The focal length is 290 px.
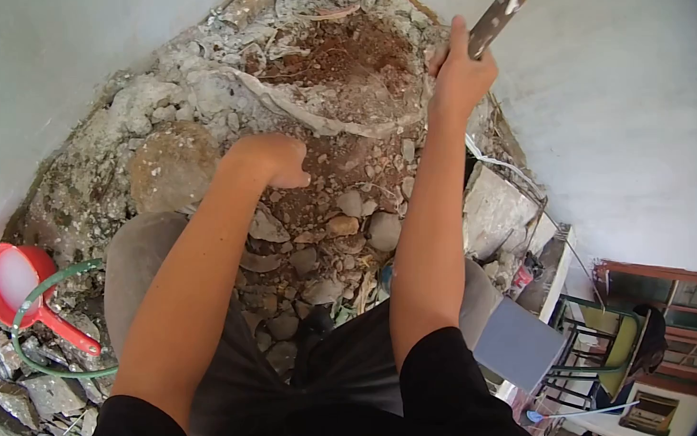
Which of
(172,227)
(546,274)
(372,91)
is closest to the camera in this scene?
(172,227)

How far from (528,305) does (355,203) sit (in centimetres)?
79.8

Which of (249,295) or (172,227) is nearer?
(172,227)

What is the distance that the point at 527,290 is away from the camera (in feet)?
3.127

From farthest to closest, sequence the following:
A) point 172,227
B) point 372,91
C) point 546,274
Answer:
point 546,274, point 372,91, point 172,227

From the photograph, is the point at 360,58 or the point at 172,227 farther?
the point at 360,58

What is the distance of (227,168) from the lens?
250mm

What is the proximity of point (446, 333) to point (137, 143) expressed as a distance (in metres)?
0.585

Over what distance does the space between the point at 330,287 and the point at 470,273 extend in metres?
0.384

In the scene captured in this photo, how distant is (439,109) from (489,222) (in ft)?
2.016

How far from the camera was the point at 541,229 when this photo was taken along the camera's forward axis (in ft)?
2.945

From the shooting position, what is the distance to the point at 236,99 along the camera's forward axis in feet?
1.702

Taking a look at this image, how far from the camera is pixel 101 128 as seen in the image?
0.400m

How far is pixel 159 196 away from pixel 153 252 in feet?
0.811

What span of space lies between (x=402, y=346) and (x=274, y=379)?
0.172 meters

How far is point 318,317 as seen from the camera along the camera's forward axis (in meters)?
0.686

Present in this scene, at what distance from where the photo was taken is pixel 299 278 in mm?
654

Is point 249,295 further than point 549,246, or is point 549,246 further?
point 549,246

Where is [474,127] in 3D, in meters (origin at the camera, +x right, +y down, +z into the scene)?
(0.325, -0.220, 0.669)

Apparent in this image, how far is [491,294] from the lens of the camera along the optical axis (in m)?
0.399

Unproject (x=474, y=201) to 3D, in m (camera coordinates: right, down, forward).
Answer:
(0.345, -0.041, 0.744)

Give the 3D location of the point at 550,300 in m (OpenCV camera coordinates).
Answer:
(0.783, 0.314, 0.890)

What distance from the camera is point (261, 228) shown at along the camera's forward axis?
589mm
